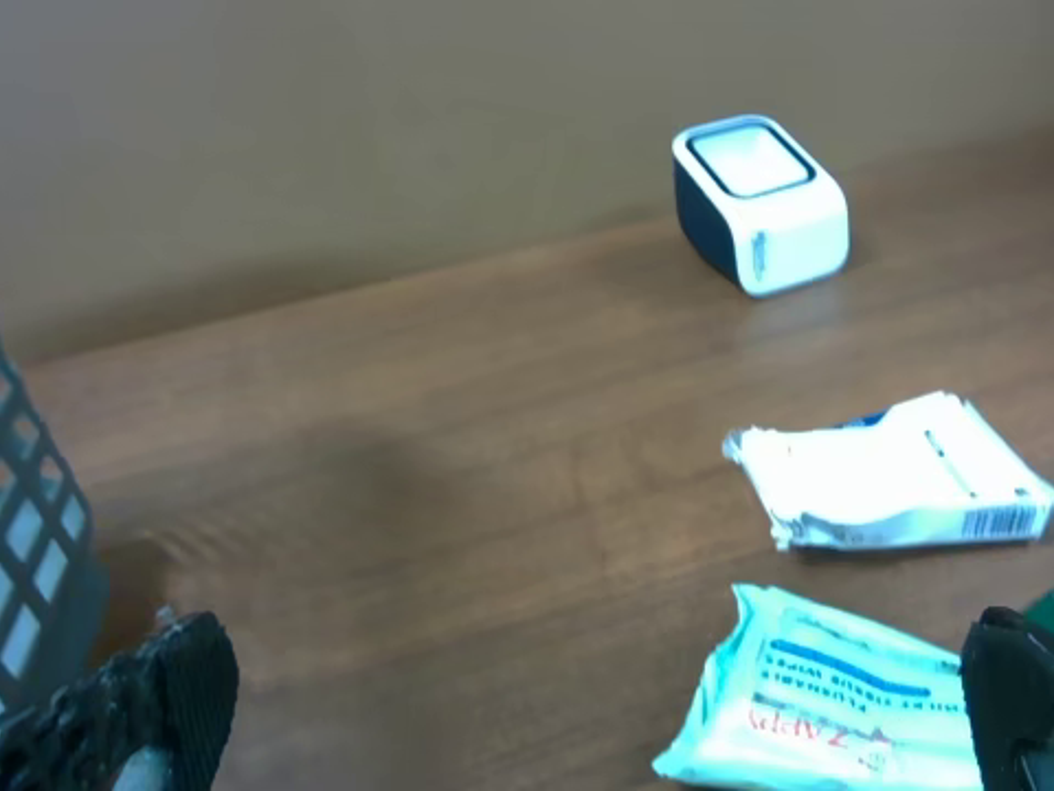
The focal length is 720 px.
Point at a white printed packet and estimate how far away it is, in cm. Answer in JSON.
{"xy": [901, 480], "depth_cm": 31.0}
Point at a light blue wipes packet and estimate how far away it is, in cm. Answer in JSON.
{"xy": [828, 710], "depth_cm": 21.2}
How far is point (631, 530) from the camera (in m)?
0.332
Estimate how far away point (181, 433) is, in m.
0.450
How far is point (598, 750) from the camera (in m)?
0.248
